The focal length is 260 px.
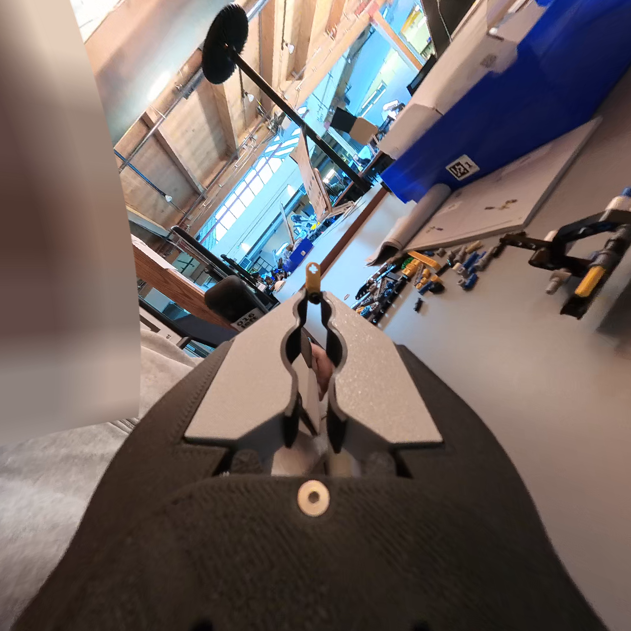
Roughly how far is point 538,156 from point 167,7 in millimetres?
2963

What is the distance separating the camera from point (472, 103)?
0.945 feet

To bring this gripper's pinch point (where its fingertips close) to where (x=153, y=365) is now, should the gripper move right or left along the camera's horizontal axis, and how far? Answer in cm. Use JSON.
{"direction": "left", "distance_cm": 20.4}

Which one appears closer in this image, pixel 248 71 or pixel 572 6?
pixel 572 6

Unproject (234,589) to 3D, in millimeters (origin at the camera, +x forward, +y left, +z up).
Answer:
(40, 12, -41)

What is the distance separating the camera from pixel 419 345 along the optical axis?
241 mm

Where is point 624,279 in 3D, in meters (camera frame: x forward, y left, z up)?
(0.137, -0.160, 0.018)

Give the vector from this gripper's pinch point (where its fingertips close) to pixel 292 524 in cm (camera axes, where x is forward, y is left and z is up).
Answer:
(-10.6, 0.4, -5.1)

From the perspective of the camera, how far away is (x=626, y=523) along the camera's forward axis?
0.088 m

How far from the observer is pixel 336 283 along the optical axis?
70.4cm

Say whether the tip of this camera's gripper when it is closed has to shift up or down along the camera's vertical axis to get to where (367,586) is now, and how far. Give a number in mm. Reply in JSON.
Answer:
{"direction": "down", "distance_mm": 55}

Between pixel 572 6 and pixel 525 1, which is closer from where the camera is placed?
pixel 572 6

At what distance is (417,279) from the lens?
0.320 meters

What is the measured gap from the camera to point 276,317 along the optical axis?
10.8 cm

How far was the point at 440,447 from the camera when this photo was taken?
0.063 meters

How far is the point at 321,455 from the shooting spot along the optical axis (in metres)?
0.257

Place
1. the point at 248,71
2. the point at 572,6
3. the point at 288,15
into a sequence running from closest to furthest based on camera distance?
the point at 572,6 < the point at 248,71 < the point at 288,15

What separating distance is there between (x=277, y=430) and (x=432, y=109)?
403mm

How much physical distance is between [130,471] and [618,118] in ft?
1.284

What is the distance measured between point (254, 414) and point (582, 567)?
12.3cm

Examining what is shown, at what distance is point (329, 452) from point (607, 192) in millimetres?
295

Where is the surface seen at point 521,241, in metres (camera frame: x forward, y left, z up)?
(0.179, -0.140, 0.050)

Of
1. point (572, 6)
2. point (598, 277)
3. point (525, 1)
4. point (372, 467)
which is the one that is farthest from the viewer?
point (525, 1)

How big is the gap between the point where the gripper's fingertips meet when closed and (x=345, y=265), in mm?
628

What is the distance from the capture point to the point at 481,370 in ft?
0.563

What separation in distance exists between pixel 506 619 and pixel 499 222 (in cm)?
29.9

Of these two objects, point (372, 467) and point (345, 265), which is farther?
point (345, 265)
